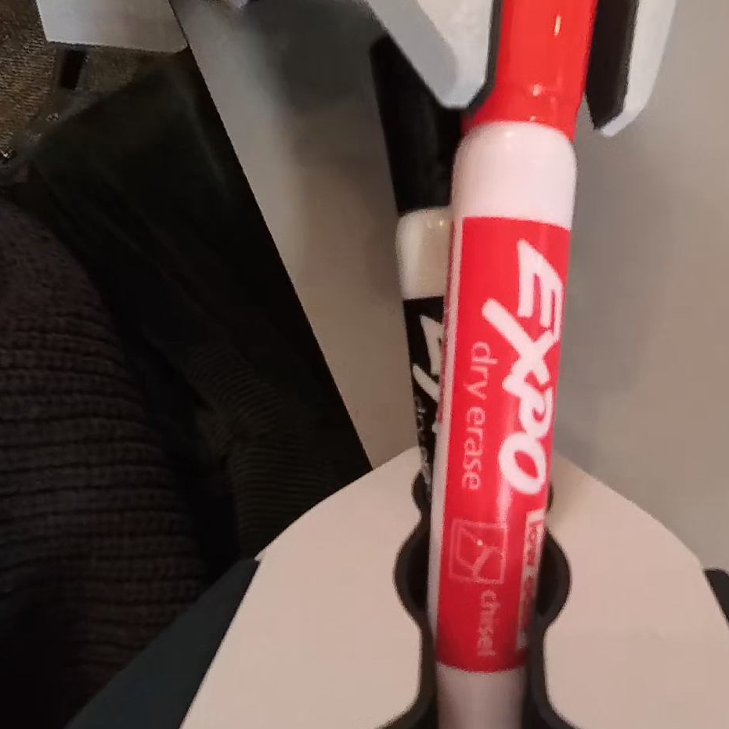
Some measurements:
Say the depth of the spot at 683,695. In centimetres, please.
Around 6.3 cm.

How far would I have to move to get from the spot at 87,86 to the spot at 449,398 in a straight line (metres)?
About 1.294 m apart.

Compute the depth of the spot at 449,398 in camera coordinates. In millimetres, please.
Its depth is about 91 mm.

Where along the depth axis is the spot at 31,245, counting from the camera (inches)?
Roughly 9.3 in from the viewpoint.

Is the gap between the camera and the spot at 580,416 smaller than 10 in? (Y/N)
Y

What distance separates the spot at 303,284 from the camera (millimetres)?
Looks like 196 mm.

